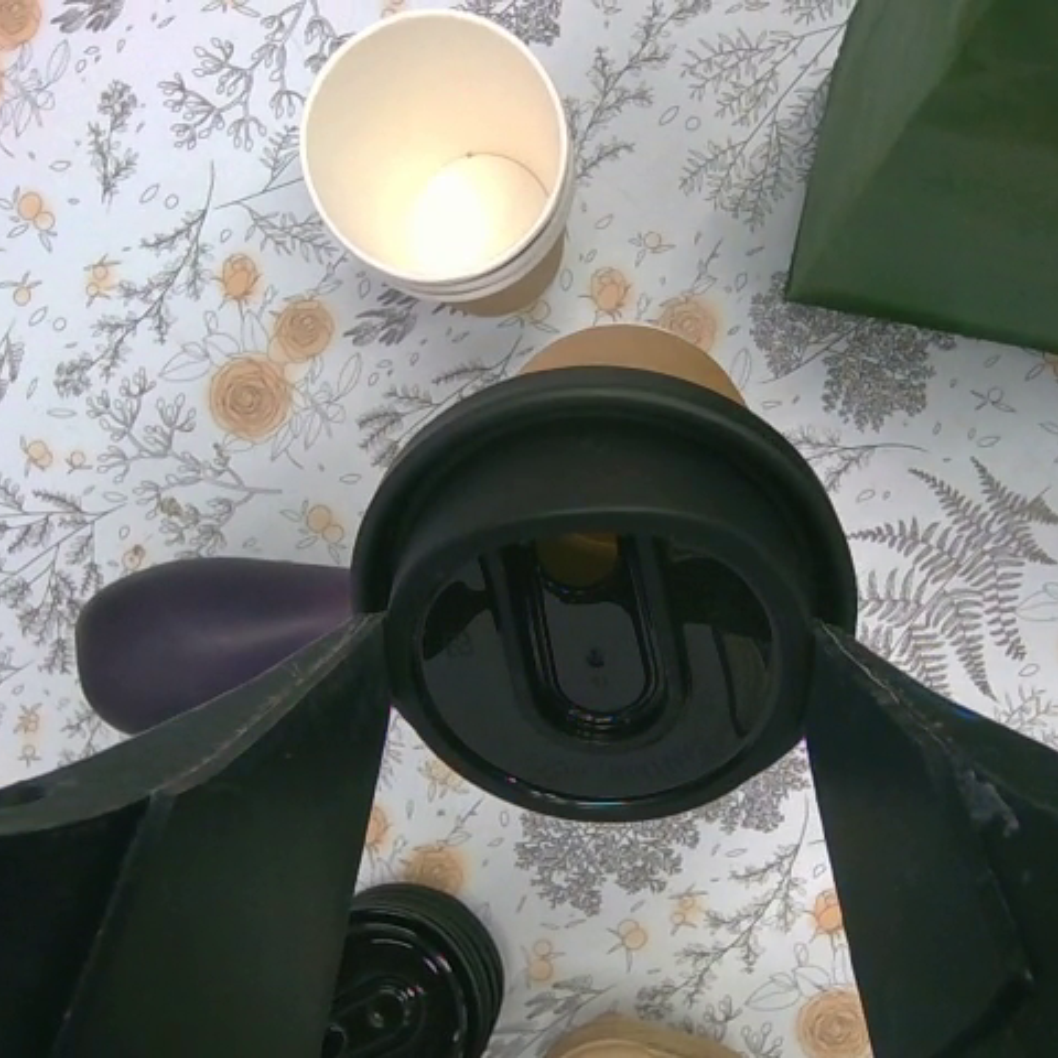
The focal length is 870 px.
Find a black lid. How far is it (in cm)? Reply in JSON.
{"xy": [600, 556], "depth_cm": 14.3}
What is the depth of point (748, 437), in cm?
13.5
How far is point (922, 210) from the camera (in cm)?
24.3
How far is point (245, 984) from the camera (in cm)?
9.0
